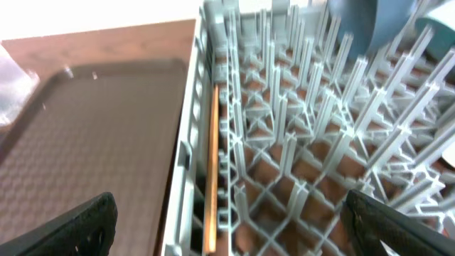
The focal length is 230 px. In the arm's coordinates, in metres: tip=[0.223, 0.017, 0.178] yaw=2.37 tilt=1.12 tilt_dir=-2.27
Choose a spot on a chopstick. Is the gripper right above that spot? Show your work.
Chopstick: pixel (212, 171)
Where the gripper would land: below the picture
Gap right in the picture ~ -0.039 m
Gap up in the picture ~ 0.109 m
Picture right, in the arm's axes = (cos(yaw), sin(yaw)) = (cos(2.37), sin(2.37)) = (-0.717, 0.697)
Picture up, in the arm's axes = (-sin(yaw), cos(yaw)) = (-0.697, -0.717)
Move = gap right * picture right + gap up * picture up = -0.039 * (-0.717, 0.697) + 0.109 * (-0.697, -0.717) = (-0.048, -0.105) m
Goal = tip + move = (0.223, 0.017) + (-0.048, -0.105) = (0.175, -0.088) m
Length of the move = sqrt((-0.048)**2 + (-0.105)**2) = 0.115 m
Lined up (within 0.02 m)? 0.115 >= 0.02, so no
